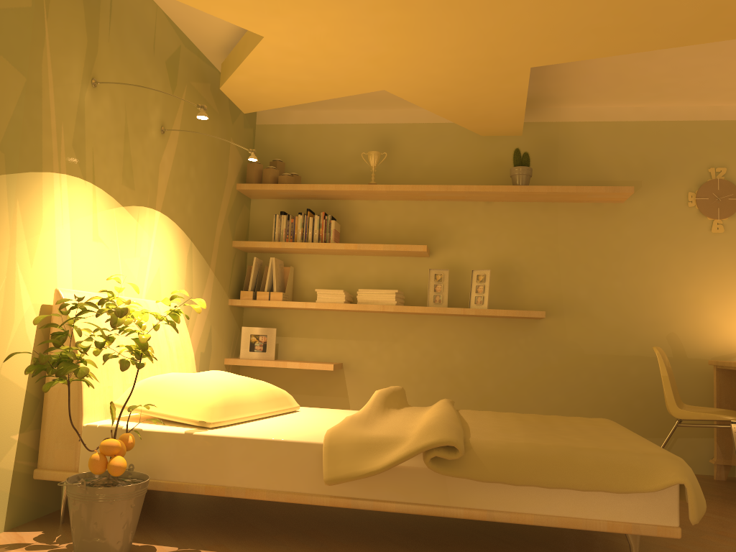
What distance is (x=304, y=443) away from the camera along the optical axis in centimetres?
224

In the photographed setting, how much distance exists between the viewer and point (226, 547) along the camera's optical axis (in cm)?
224

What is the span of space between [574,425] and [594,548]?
1.68 feet

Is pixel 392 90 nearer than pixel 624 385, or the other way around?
pixel 392 90

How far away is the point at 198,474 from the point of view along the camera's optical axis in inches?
90.2

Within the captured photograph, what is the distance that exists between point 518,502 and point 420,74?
7.28 ft

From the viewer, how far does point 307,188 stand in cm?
432

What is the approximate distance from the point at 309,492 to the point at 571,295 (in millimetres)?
2643

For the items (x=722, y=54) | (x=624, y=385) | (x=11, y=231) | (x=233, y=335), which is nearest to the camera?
(x=11, y=231)

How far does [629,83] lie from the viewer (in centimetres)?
395

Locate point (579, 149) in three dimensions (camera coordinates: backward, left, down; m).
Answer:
(-4.35, -1.44, -0.86)

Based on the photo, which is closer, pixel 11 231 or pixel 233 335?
pixel 11 231

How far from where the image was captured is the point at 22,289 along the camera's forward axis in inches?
92.5

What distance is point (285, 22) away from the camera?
288 centimetres

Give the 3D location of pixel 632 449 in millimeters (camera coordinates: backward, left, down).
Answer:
(-2109, -874, 574)

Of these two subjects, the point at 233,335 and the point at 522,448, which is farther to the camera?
the point at 233,335

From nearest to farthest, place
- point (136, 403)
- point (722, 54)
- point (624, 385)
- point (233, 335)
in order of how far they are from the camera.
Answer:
point (136, 403)
point (722, 54)
point (624, 385)
point (233, 335)

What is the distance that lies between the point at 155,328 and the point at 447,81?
2042 millimetres

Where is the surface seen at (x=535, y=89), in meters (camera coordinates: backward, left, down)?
(-4.11, -1.08, -1.20)

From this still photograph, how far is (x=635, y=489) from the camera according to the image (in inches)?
78.5

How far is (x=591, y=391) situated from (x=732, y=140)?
1.89m

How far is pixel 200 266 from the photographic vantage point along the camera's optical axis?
386cm

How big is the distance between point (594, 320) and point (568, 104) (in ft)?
4.82
